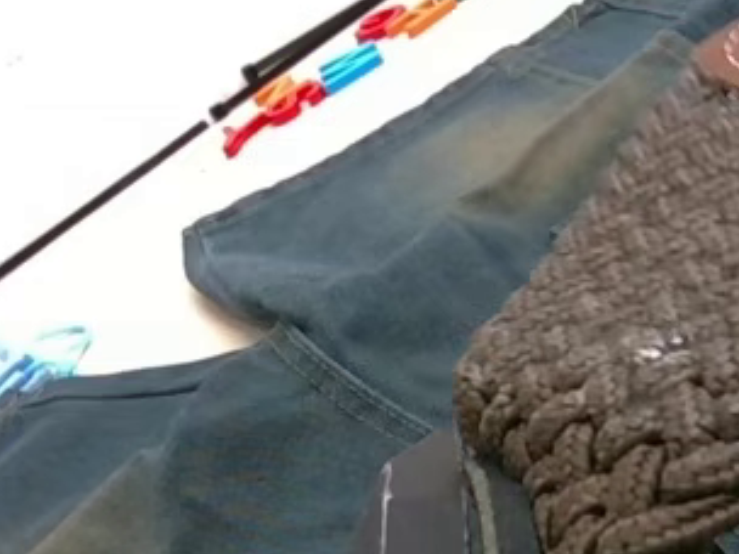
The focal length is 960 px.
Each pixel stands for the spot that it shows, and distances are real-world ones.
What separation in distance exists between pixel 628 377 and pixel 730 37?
0.051 m

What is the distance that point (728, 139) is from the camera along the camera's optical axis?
8.9cm

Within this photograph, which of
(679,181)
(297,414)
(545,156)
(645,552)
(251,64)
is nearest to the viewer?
(645,552)

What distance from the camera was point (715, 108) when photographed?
94 mm

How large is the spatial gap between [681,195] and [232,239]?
1.278ft

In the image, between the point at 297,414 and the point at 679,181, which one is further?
the point at 297,414

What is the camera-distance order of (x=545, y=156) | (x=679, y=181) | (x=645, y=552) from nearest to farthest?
(x=645, y=552)
(x=679, y=181)
(x=545, y=156)

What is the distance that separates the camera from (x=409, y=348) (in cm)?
30.8

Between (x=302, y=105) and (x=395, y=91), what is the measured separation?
0.080 meters

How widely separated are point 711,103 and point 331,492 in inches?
8.00

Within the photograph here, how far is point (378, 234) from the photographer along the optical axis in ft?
1.305

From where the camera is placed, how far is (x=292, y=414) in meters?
0.306

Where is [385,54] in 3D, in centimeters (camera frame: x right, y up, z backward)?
(1.2, 14.1, -63.0)

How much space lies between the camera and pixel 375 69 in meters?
0.617

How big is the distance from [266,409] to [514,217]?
11.3 cm

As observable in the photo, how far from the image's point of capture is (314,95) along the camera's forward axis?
0.617 metres

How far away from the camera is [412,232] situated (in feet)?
1.257

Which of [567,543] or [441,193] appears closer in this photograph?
[567,543]

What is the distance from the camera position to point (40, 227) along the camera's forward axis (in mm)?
635

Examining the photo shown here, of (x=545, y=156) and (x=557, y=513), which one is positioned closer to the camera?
(x=557, y=513)

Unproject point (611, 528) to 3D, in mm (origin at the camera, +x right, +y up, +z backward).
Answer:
(16, -17, -62)

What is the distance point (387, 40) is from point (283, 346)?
36.8cm

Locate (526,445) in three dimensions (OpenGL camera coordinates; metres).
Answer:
(0.012, -0.013, -0.072)
